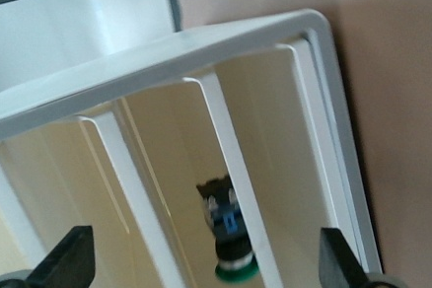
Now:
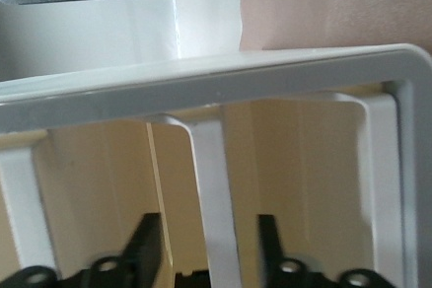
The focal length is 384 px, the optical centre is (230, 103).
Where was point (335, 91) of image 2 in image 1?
[274, 42]
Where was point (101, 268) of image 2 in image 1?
on the gripper
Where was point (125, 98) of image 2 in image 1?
[160, 69]
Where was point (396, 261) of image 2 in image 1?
[327, 134]
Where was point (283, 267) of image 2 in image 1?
on the gripper
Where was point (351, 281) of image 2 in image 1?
on the gripper
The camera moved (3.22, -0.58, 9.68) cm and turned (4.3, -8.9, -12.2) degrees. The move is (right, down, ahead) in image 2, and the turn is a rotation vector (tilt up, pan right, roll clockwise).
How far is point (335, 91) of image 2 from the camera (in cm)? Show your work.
Same point in image 1: (274, 42)
Lens distortion: small
Corrected for the turn = (274, 42) rotated by (-4.3, 8.9, 12.2) degrees = (344, 87)
Disparity in x = 344 - 335 = 9 px, too small to triangulate
Estimated depth ≈ 14.5 cm
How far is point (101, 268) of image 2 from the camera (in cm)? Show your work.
Same point in image 1: it moves with the camera, so can't triangulate
Estimated depth ≈ 11.6 cm
